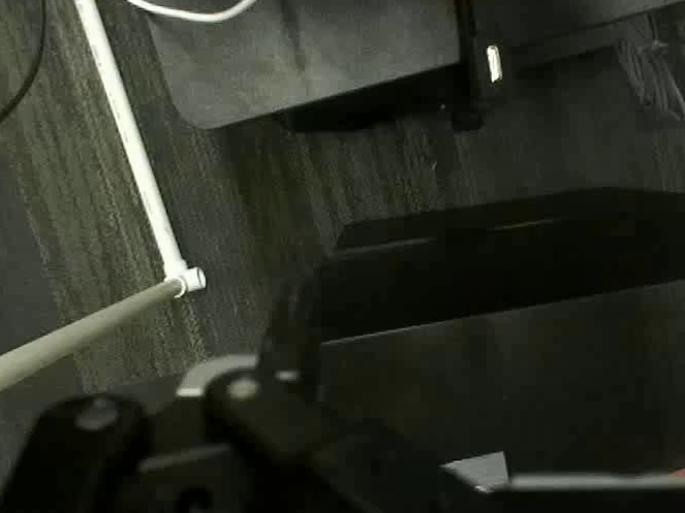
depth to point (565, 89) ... 136.9 cm
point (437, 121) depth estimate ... 139.3 cm
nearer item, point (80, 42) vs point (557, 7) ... Point (557, 7)
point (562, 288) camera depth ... 49.5 cm
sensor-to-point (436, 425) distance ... 47.7 cm
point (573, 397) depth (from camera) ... 47.0 cm
